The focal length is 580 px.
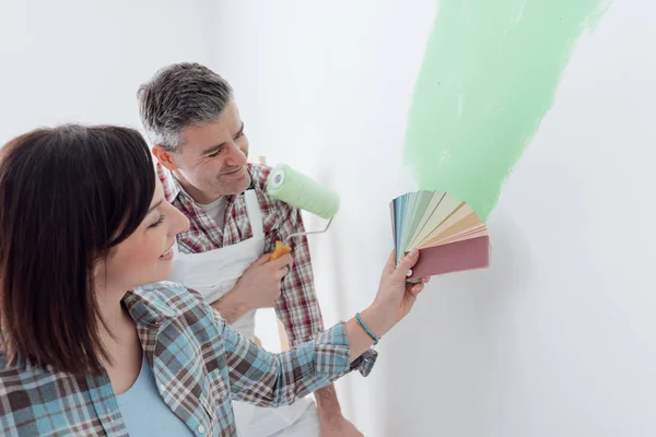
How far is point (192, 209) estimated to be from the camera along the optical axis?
1.21 metres

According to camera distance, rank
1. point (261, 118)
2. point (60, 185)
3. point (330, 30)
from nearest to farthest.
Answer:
1. point (60, 185)
2. point (330, 30)
3. point (261, 118)

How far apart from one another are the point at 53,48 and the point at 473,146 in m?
1.96

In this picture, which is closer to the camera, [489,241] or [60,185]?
[60,185]

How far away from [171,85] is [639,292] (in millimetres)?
861

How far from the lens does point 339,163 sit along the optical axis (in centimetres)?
134

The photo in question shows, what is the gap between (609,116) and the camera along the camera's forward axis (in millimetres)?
669

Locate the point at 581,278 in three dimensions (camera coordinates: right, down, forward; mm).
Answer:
(313, 74, 718)

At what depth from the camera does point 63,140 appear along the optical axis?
676 millimetres

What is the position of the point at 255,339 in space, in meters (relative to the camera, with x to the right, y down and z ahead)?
(-0.20, 0.34, 1.62)

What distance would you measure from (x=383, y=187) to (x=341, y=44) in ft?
1.15

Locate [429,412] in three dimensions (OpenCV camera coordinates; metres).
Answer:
(0.18, 0.35, 1.05)

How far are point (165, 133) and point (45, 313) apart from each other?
527mm

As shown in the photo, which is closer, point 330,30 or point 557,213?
point 557,213

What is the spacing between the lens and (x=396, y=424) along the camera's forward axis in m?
1.17

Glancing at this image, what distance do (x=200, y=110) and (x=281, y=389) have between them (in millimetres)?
525

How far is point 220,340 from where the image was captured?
2.97 ft

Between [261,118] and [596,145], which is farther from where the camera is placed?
[261,118]

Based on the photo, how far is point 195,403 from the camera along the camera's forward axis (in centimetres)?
82

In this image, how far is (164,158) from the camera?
1190mm

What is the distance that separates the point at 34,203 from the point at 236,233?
0.61m

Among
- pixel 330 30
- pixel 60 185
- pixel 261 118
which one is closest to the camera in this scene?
pixel 60 185

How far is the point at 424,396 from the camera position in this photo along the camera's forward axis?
3.47ft
